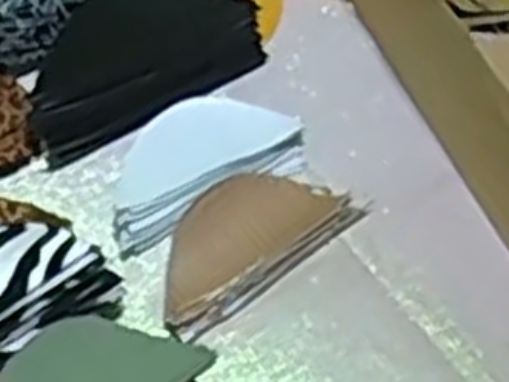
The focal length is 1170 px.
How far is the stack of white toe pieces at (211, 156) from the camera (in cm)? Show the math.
Edges: (114, 236), (297, 117)
Real size ≈ 12.1 cm
Size in the image = √((297 − 114)² + (236 − 117)²) = 218 px
Distance from the camera = focal length × real size ÷ size in the image = 1170 × 12.1 ÷ 218 = 64.9 cm
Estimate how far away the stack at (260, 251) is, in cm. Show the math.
Edges: (167, 329), (347, 194)
Real size ≈ 12.2 cm
Size in the image = √((347 − 167)² + (329 − 194)²) = 225 px
Distance from the camera = focal length × real size ÷ size in the image = 1170 × 12.2 ÷ 225 = 63.4 cm
